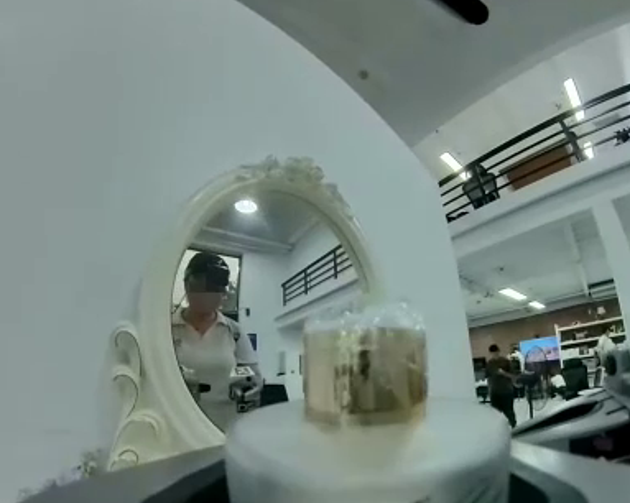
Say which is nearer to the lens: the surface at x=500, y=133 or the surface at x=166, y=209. the surface at x=166, y=209
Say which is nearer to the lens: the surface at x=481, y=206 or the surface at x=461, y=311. the surface at x=461, y=311
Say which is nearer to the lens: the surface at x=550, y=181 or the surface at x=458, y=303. the surface at x=458, y=303
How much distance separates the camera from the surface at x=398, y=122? ~4.24 m
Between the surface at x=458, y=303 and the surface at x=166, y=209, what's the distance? ~1.02 m
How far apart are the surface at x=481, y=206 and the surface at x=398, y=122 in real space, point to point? ~2.29 m
